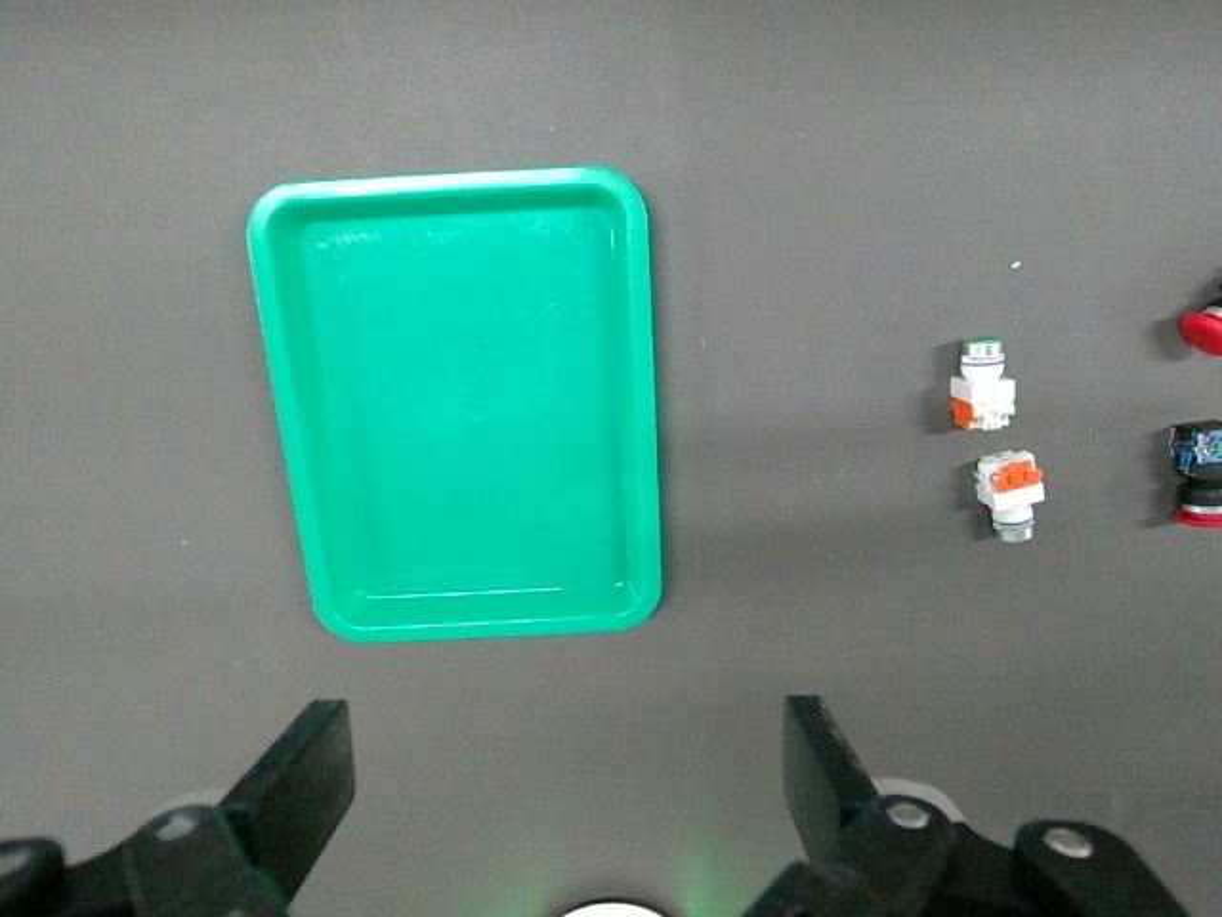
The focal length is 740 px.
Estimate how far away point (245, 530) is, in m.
0.567
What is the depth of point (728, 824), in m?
0.648
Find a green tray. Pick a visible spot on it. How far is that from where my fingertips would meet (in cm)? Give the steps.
Where the fingertips would meet: at (570, 746), depth ≈ 16.4 cm
Green tray: at (457, 404), depth ≈ 54.0 cm
Ahead = object depth − fingertip depth = 54.0 − 16.4 = 37.6 cm
Right of the fingertips ≈ -10.6 cm
Down from the fingertips ≈ -10.8 cm
Straight-line distance = √(ahead² + right² + down²) = √(37.6² + (-10.6)² + (-10.8)²) = 40.5 cm
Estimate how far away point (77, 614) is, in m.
0.585
